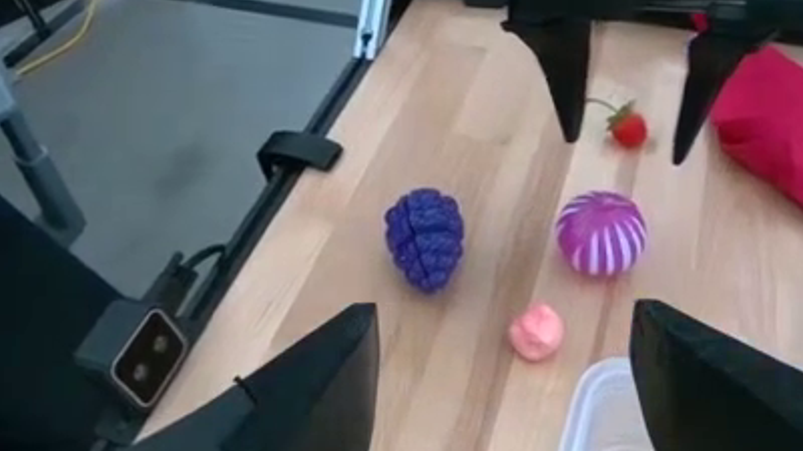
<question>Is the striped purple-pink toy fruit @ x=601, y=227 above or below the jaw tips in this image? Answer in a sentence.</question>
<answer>The striped purple-pink toy fruit @ x=601, y=227 appears above the jaw tips in the image.</answer>
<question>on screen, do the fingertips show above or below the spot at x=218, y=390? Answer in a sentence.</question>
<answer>The fingertips appear above the spot at x=218, y=390 in the picture.</answer>
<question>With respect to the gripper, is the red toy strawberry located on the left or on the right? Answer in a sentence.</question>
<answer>Relative to the end effector, the red toy strawberry falls on the right.</answer>
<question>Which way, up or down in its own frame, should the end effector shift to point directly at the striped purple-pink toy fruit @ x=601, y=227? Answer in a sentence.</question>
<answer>For pointing at the striped purple-pink toy fruit @ x=601, y=227, the required vertical shift in the end effector's frame is down.</answer>
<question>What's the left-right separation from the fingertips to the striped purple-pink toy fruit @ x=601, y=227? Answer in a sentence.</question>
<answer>The side offset from the fingertips to the striped purple-pink toy fruit @ x=601, y=227 works out to 83 mm to the right.</answer>
